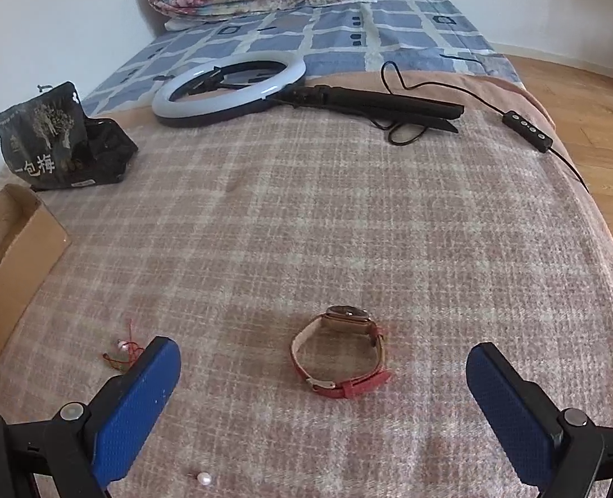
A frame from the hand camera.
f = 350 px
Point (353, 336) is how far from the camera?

About 22.7 cm from the camera.

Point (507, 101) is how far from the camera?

About 38.5 cm from the camera.

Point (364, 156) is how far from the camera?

About 34.2 cm from the camera.

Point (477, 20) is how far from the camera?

About 114.3 cm from the camera.

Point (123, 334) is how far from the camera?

About 25.0 cm from the camera.

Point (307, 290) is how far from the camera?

About 25.3 cm from the camera.

